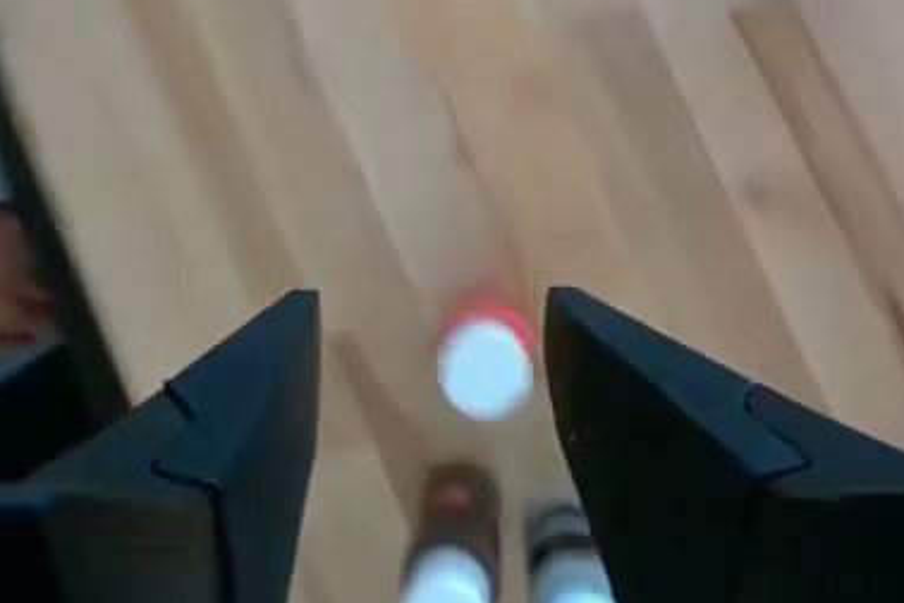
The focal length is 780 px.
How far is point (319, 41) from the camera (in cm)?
34.5
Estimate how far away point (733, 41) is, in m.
0.317
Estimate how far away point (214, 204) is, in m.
0.353
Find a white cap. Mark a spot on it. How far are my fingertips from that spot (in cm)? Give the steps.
Where the fingertips would meet: at (451, 330), depth ~ 10.9 cm
White cap: at (484, 357), depth ~ 23.9 cm
Ahead = object depth - fingertip depth = 23.9 - 10.9 = 13.0 cm
Right of the fingertips ~ 2.3 cm
Down from the fingertips ~ 3.0 cm
Straight-line distance = sqrt(ahead**2 + right**2 + down**2) = sqrt(13.0**2 + 2.3**2 + 3.0**2) = 13.5 cm
